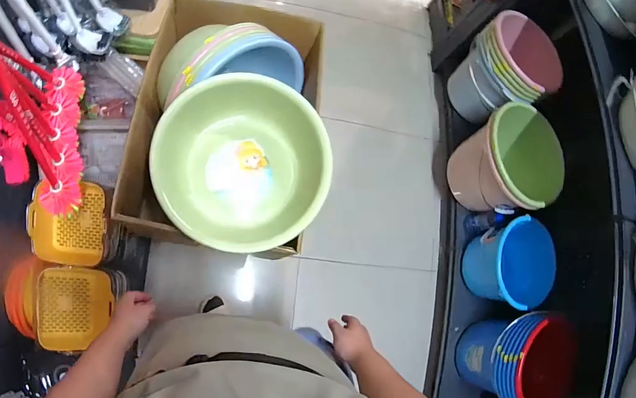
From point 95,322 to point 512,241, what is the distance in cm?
141.4

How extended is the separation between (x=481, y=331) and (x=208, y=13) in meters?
1.442

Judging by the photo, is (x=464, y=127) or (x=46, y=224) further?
(x=464, y=127)

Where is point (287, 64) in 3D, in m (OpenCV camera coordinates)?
(-0.072, -0.349, 0.974)

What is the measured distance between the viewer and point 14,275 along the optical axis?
2.905ft

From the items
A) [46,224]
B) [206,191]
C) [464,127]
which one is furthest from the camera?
[464,127]

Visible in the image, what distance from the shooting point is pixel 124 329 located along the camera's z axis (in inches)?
21.16

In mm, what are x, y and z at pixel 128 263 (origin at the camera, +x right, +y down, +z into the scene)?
(-610, 211, 1152)

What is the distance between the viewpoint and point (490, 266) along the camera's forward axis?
55.19 inches

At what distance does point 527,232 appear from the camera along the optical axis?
4.372ft

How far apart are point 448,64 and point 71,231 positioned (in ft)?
5.838

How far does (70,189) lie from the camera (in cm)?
67.4

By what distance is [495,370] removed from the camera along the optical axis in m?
1.194

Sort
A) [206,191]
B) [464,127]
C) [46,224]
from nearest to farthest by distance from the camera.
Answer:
1. [206,191]
2. [46,224]
3. [464,127]

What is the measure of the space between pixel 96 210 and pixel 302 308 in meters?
0.897

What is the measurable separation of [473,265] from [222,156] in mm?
1159

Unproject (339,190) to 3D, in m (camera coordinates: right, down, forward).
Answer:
(0.089, -0.037, 1.632)

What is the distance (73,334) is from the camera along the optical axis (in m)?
0.905

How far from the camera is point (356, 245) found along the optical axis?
163.8cm

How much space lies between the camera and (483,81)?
4.705 ft

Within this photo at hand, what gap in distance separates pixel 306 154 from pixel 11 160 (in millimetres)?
689
